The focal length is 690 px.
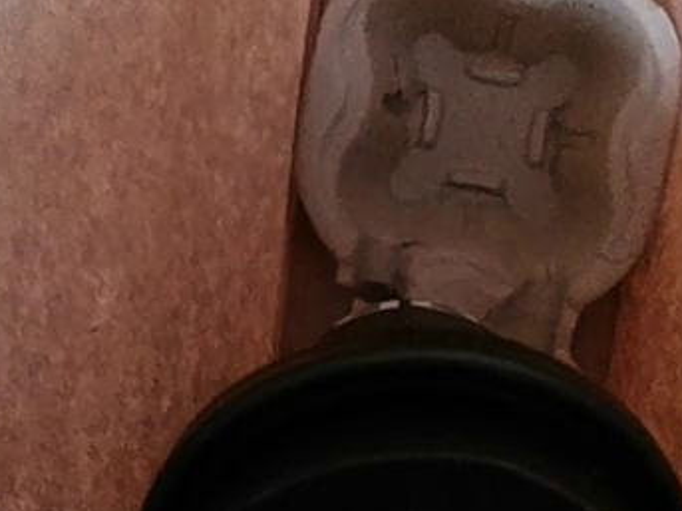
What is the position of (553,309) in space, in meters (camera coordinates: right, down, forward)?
(0.062, 0.015, 0.192)

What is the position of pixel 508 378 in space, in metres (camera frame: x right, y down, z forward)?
(0.021, 0.015, 0.082)

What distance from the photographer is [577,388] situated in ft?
0.271

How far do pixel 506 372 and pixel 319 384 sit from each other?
0.023m

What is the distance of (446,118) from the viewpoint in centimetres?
19.1

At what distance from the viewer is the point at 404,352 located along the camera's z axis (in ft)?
0.273

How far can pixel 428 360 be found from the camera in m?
0.082

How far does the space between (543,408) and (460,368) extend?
1.2cm

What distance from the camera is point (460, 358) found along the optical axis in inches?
3.24

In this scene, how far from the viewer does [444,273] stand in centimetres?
19.5

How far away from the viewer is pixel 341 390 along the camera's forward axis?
84 millimetres

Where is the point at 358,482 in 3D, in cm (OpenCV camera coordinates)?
(0.2, 2.5, 7.3)

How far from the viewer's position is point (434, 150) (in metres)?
0.192

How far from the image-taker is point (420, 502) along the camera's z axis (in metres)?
0.072
